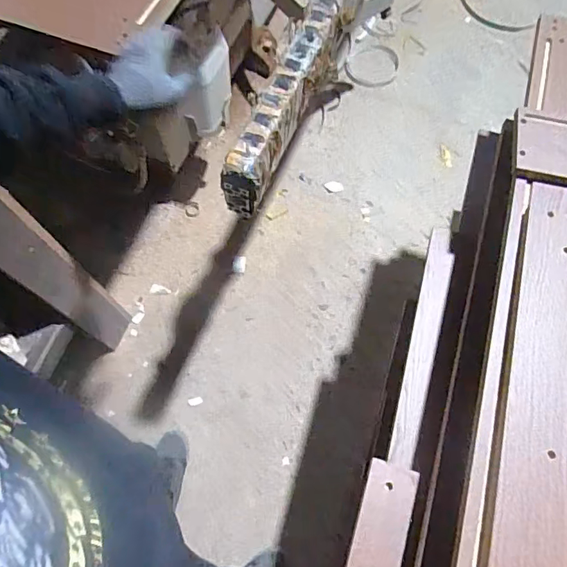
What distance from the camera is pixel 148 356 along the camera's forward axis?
153.5 cm

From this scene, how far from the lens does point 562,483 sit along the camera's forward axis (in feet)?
1.790

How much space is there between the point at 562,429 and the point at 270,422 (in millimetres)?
1006

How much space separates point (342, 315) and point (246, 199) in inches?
35.73

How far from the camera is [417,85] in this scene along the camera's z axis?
1938 mm

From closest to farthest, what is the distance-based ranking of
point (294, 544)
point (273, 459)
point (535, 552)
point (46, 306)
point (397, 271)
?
point (535, 552)
point (46, 306)
point (294, 544)
point (273, 459)
point (397, 271)

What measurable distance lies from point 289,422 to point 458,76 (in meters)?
1.521

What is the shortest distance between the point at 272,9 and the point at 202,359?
124.5cm

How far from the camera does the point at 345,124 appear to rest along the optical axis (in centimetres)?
185.1

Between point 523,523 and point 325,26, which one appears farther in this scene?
point 325,26

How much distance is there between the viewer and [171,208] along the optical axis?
5.565 ft

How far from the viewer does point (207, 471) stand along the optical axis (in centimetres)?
141.9

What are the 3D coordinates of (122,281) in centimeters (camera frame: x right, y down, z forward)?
(-54.4, -0.9, 163.1)

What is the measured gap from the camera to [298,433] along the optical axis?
144.8 cm

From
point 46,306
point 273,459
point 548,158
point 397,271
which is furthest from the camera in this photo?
point 397,271

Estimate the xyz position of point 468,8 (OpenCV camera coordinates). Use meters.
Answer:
(0.798, -1.188, 1.991)

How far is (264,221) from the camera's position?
168.4cm

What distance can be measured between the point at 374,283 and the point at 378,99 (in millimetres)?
825

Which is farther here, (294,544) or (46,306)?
(294,544)

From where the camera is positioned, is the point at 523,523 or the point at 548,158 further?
the point at 548,158

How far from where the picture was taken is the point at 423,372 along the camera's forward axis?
774 millimetres

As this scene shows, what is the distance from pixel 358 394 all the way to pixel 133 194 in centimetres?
101.5

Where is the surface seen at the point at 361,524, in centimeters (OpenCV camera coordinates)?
(11.3, 34.7, 68.6)
